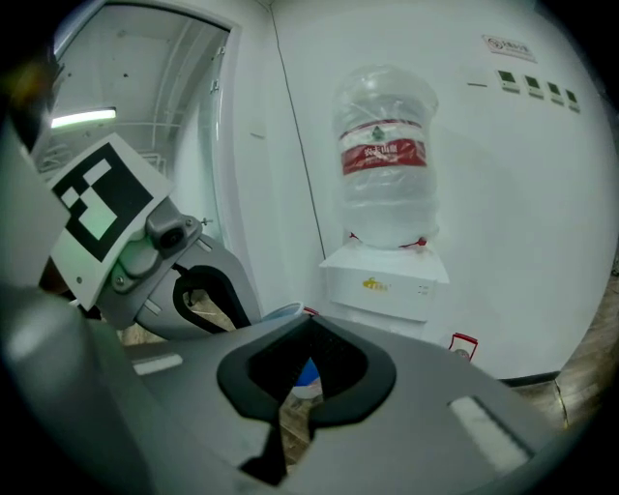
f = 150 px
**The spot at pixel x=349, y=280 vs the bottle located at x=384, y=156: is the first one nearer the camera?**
No.

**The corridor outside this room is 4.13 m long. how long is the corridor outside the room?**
The corridor is 4.13 m long.

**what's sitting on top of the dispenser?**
A large clear water jug

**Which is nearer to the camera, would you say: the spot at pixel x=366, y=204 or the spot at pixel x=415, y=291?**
The spot at pixel x=415, y=291.

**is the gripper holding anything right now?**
No, it doesn't look like the gripper is holding anything.

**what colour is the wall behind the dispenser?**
The wall is white.

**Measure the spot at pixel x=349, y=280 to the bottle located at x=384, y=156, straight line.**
28.0 cm.

